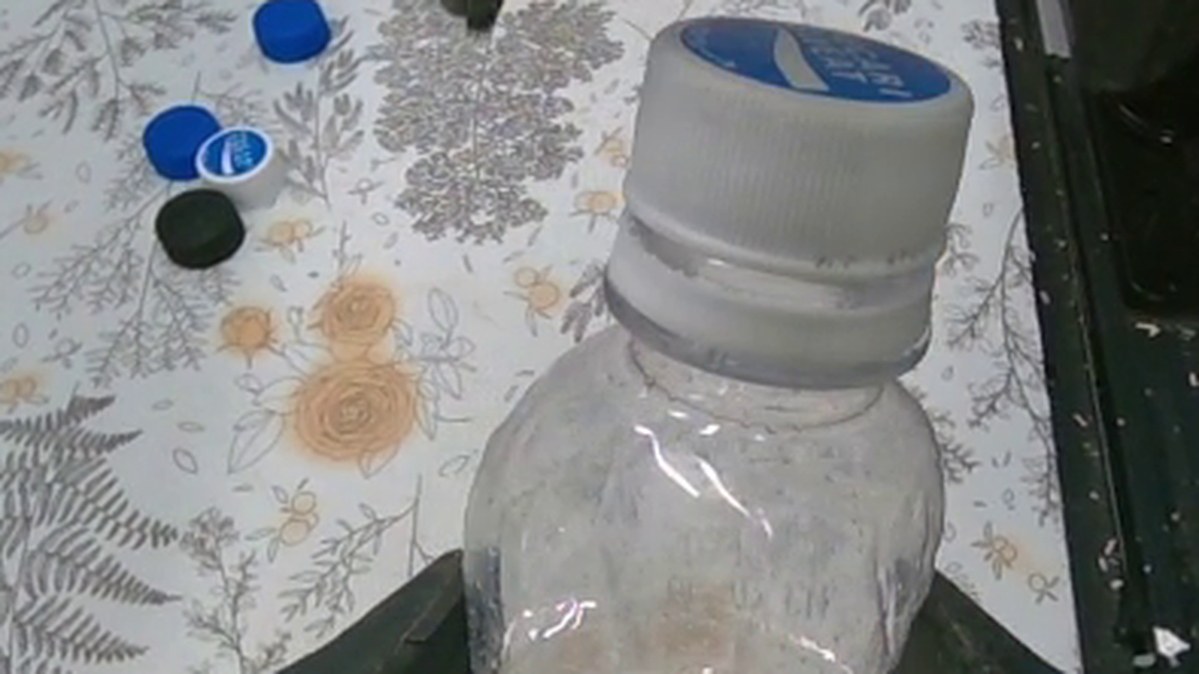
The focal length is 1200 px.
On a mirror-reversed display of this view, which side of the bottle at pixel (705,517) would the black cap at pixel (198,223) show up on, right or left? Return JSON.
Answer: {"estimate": "right"}
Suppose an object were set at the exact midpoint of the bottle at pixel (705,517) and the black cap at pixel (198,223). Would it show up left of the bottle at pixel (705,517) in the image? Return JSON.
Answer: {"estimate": "yes"}
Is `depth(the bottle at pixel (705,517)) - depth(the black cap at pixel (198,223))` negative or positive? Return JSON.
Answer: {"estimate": "negative"}
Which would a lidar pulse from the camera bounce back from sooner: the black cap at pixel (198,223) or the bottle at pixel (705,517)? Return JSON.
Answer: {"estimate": "the bottle"}
